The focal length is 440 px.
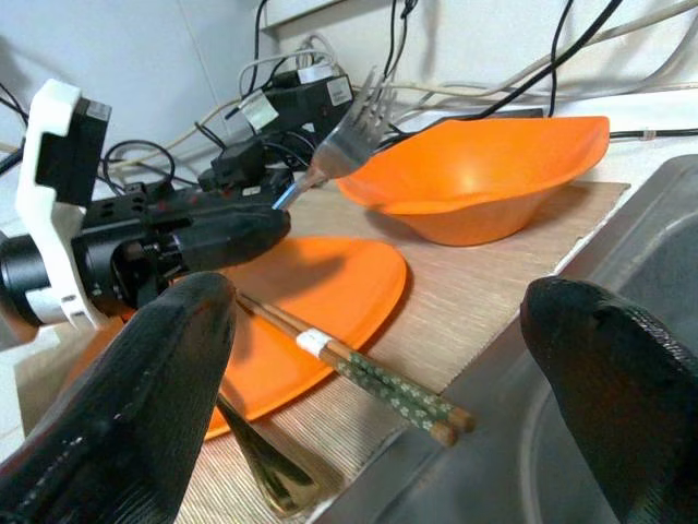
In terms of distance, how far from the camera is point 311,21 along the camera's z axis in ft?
2.30

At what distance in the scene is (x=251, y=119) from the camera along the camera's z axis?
0.65 metres

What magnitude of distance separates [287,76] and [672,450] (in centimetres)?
68.5

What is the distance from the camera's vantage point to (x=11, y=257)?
0.21 meters

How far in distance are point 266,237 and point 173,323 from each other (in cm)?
17.0

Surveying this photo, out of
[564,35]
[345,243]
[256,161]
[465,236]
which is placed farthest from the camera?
[256,161]

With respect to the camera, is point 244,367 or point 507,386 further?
point 244,367

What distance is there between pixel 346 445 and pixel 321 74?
56.0 cm

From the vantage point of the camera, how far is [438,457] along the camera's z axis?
17.6 cm

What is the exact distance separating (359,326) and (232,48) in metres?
0.67

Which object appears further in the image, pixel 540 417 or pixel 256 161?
pixel 256 161

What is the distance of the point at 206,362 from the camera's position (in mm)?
83

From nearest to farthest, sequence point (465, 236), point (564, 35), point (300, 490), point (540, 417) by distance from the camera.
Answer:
point (300, 490) → point (540, 417) → point (465, 236) → point (564, 35)

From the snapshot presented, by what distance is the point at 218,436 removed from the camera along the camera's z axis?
21.4 centimetres

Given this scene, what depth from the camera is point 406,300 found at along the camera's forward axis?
0.922 ft

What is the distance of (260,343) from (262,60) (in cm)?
57.2

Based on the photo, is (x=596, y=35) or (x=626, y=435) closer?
(x=626, y=435)

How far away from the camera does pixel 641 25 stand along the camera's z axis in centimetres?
35.0

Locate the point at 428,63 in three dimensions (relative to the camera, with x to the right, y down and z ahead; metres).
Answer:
(0.101, -0.256, 0.571)

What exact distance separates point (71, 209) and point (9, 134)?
0.52 m

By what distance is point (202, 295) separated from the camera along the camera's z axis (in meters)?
0.09

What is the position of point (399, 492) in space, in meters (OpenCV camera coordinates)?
(0.019, 0.089, 0.166)

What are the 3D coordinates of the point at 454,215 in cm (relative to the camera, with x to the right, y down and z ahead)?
(6.3, -2.7, 26.8)
